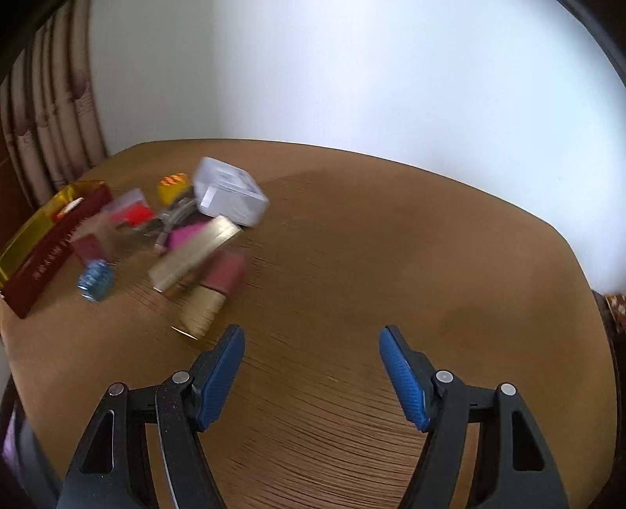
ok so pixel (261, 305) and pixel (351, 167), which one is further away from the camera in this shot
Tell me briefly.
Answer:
Pixel (351, 167) is further away.
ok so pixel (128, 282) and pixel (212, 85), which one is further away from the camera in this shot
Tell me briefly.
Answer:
Pixel (212, 85) is further away.
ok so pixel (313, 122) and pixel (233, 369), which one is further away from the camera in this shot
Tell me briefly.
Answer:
Pixel (313, 122) is further away.
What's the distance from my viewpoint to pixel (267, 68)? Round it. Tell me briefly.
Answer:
Roughly 14 inches.
